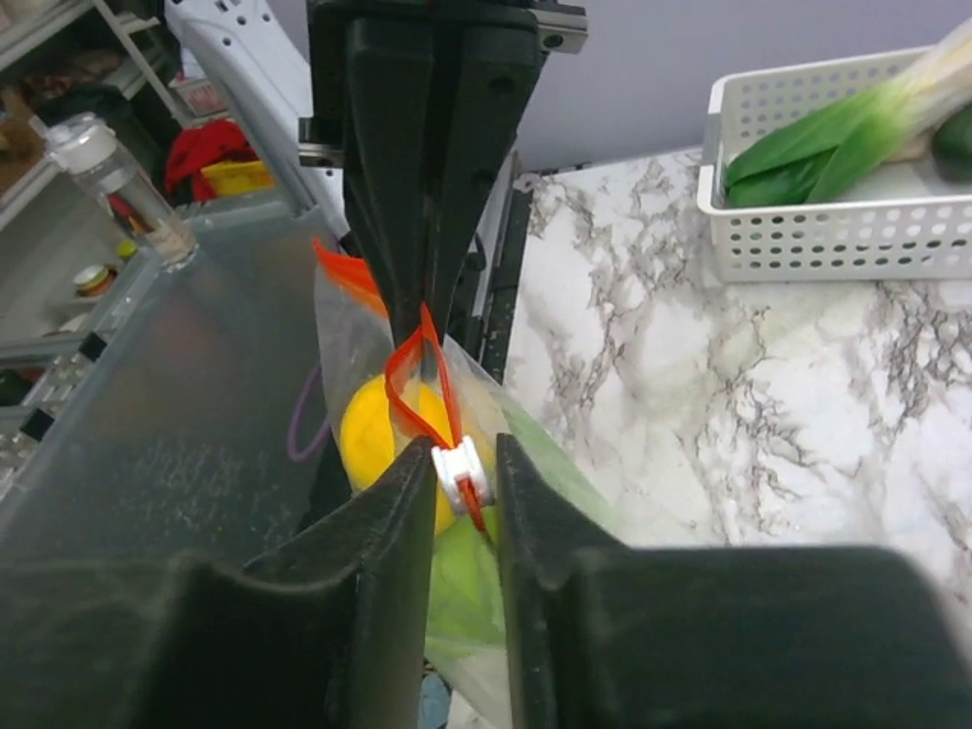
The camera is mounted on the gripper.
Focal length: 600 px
(1) Would the gripper have to move left or right to meet the basket seen at (902, 224)?
Solution: right
(2) Would the gripper have to move left or right to meet the bag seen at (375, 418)?
Solution: left
(3) what is distance of the basket seen at (902, 224) to the camera
In cm, please.
Solution: 41.7
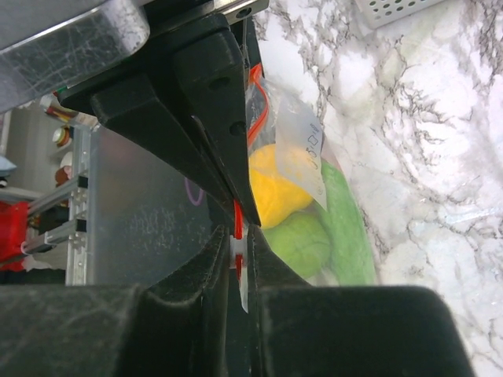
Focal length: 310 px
(4) Would the gripper have to move left or right to meet the bag seen at (313, 227)?
Solution: right
(5) what is distance of the bag seen at (313, 227) to the camera
In cm, please.
Solution: 29.3
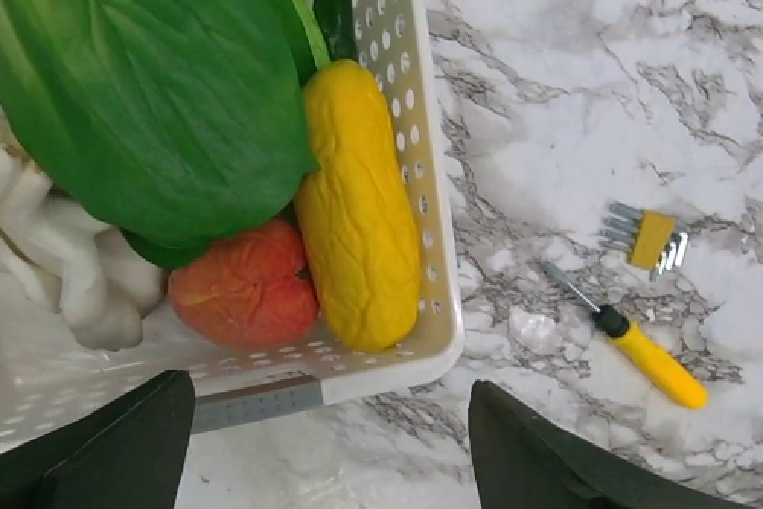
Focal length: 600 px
(6) what is distance of the yellow food to the camera
In cm, please.
Solution: 23.7
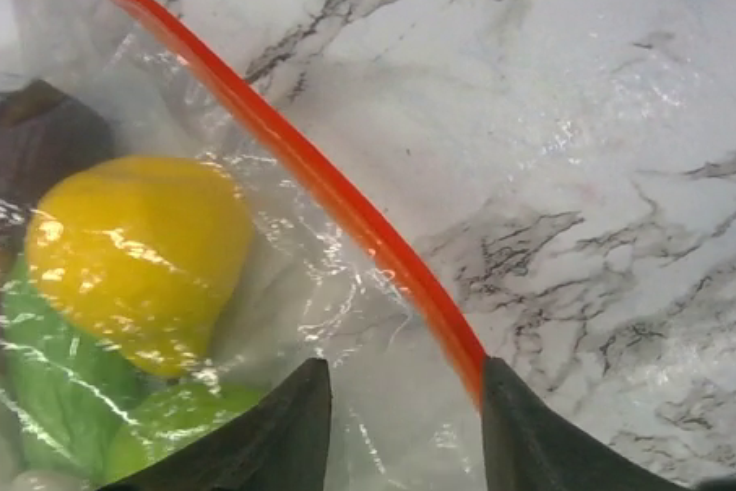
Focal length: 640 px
(7) what is distance of the bag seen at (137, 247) to the camera
In cm, please.
Solution: 19.5
